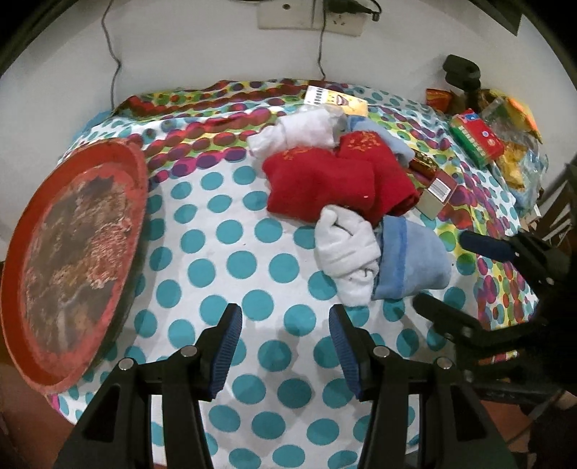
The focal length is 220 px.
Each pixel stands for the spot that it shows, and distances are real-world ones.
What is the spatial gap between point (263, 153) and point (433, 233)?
0.17 meters

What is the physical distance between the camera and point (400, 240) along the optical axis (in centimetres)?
16.0

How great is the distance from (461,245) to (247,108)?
324 mm

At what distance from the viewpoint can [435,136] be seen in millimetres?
280

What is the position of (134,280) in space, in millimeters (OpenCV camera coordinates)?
(-128, 27, 155)

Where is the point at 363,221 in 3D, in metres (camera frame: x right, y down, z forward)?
(0.060, -0.021, 0.160)

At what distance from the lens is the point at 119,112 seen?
0.25 m

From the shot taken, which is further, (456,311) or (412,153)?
(412,153)

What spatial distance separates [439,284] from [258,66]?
16.15 inches

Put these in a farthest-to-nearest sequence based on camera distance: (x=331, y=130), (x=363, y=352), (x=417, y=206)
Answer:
(x=417, y=206), (x=331, y=130), (x=363, y=352)

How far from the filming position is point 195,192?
0.682 feet

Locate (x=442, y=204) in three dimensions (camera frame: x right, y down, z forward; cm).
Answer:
(16.0, -4.5, 17.9)

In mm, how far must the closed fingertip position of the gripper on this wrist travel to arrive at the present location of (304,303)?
40

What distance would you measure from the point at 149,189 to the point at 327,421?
11.07 inches

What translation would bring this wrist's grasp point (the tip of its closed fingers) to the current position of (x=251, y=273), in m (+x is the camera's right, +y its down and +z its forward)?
(-0.026, -0.015, 0.044)

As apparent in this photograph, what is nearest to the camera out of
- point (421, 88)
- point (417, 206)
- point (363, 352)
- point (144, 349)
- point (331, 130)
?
point (363, 352)

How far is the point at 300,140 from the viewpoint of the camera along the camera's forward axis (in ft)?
0.59

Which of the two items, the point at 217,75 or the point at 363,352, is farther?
the point at 217,75

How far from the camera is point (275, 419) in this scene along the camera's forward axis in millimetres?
127

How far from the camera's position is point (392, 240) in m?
0.16

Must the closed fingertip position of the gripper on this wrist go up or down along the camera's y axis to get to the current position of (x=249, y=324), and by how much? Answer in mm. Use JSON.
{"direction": "down", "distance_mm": 22}

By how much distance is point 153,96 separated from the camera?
279 mm

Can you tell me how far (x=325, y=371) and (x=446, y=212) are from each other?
8.76 inches

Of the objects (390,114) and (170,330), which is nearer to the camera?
(170,330)

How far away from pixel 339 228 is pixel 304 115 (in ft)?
0.36

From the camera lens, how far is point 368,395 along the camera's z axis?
0.06 meters

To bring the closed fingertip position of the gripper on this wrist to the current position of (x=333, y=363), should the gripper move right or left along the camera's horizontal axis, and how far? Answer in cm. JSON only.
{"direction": "right", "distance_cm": 3.7}
